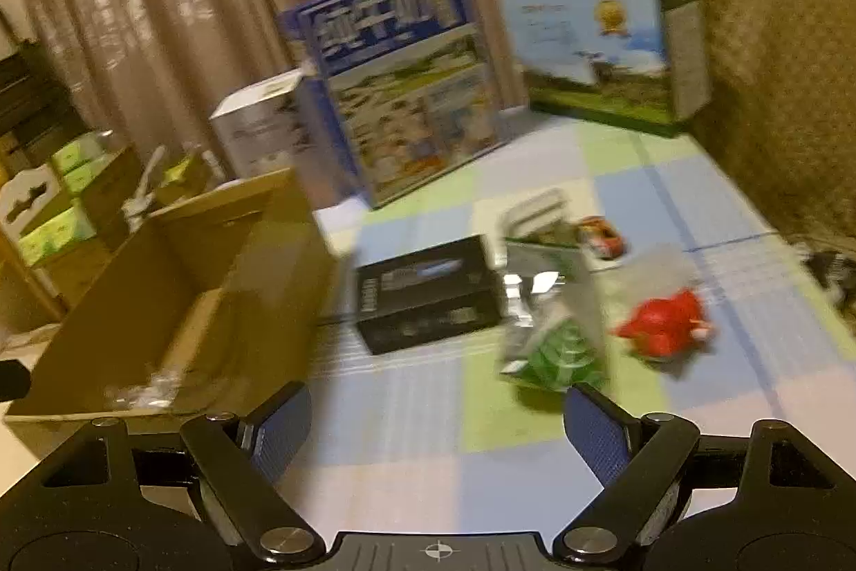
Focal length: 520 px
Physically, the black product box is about 5in in length.
